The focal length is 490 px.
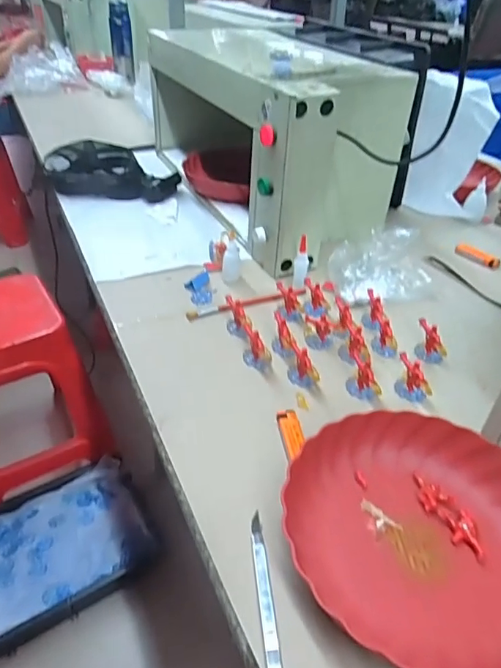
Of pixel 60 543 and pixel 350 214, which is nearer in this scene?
pixel 350 214

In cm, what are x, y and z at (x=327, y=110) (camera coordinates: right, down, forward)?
(10.8, -31.7, 69.2)

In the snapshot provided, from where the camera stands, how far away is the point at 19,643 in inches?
39.81

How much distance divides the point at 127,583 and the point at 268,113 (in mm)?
1005

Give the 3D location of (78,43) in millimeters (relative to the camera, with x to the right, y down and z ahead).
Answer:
(-713, -1206, 2028)

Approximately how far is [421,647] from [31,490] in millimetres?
1085

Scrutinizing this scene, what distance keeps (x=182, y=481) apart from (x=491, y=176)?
3.655 ft

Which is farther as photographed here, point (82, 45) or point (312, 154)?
point (82, 45)

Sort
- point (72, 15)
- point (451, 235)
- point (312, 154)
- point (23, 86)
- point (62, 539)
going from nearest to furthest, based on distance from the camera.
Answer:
1. point (312, 154)
2. point (451, 235)
3. point (62, 539)
4. point (23, 86)
5. point (72, 15)

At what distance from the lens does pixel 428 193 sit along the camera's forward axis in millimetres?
1002

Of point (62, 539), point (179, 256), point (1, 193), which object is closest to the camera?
point (179, 256)

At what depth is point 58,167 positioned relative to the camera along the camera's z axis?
42.65 inches

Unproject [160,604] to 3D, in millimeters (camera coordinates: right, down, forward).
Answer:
(-197, 589, 1063)

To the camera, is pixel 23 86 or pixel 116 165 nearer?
pixel 116 165

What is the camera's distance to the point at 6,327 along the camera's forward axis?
3.623 feet

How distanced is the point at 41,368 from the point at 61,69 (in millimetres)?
1299

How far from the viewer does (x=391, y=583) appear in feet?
1.389

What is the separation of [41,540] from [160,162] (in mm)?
979

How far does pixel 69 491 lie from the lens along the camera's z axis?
1227 mm

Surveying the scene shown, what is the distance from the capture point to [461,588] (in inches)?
16.62

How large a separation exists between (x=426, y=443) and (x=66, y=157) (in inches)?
39.31

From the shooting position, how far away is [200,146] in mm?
1248

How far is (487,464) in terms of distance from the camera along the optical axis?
0.483 metres
